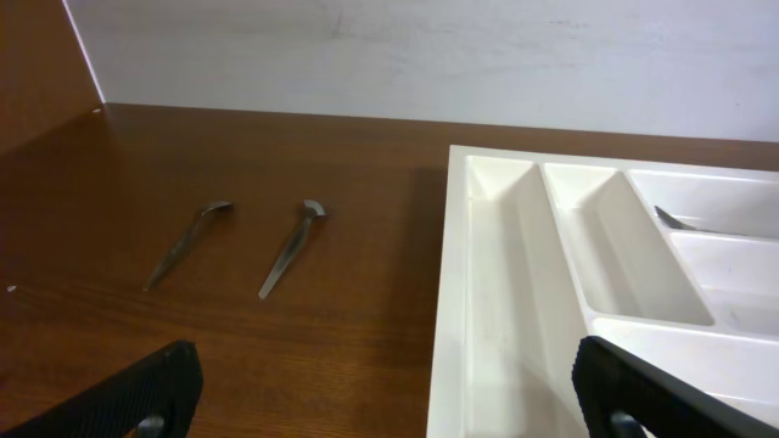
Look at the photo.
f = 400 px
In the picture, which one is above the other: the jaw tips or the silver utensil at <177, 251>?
The silver utensil at <177, 251>.

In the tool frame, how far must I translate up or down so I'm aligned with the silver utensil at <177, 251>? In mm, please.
112 down

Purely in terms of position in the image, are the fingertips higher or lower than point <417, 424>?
Higher.

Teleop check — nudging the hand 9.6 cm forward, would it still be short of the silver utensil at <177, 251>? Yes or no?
Yes.

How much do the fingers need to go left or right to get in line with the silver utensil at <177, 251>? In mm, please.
196 left

